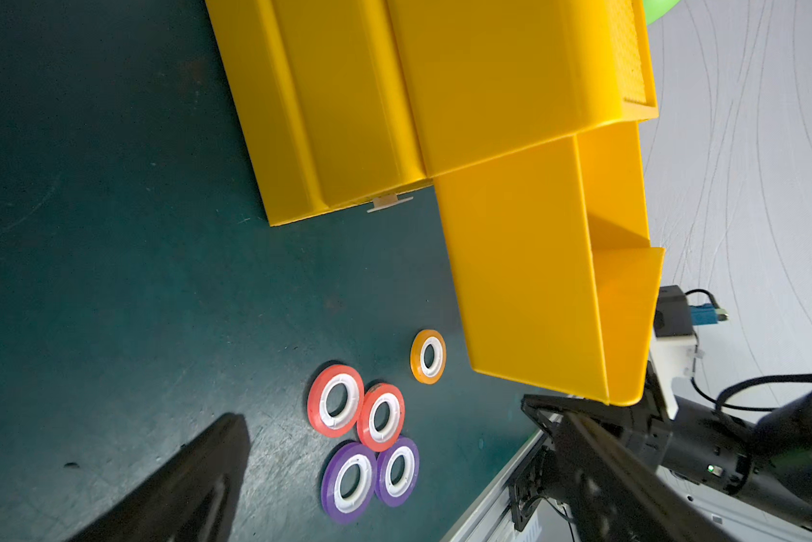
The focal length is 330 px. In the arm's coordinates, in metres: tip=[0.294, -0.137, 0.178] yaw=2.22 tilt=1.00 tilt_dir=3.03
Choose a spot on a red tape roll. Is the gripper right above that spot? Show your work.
Red tape roll: pixel (336, 375)
Spot straight below the gripper: (213, 370)
Gap right in the picture ≈ 0.090 m
Gap up in the picture ≈ -0.013 m
Picture right, in the arm's axes = (cos(yaw), sin(yaw)) = (cos(2.22), sin(2.22)) = (-0.605, 0.797)
Picture up, in the arm's axes = (-sin(yaw), cos(yaw)) = (-0.797, -0.605)
Move = gap right × picture right + gap up × picture up = 0.090 × (-0.605, 0.797) + (-0.013) × (-0.797, -0.605) = (-0.044, 0.080) m
Target = tip + move = (0.294, -0.137) + (-0.044, 0.080) = (0.250, -0.057) m
Distance to move = √((-0.044)² + 0.080²) = 0.091 m
Lined up (within 0.02 m)? 0.091 ≥ 0.02, so no
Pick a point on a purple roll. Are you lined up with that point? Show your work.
Purple roll: pixel (342, 508)
Spot straight below the gripper: (213, 370)
Gap right in the picture ≈ 0.104 m
Gap up in the picture ≈ -0.111 m
Picture right, in the arm's axes = (cos(yaw), sin(yaw)) = (cos(2.22), sin(2.22)) = (-0.605, 0.797)
Picture up, in the arm's axes = (-sin(yaw), cos(yaw)) = (-0.797, -0.605)
Move = gap right × picture right + gap up × picture up = 0.104 × (-0.605, 0.797) + (-0.111) × (-0.797, -0.605) = (0.026, 0.150) m
Target = tip + move = (0.294, -0.137) + (0.026, 0.150) = (0.320, 0.013) m
Distance to move = √(0.026² + 0.150²) = 0.152 m
Lined up (within 0.02 m)? 0.152 ≥ 0.02, so no
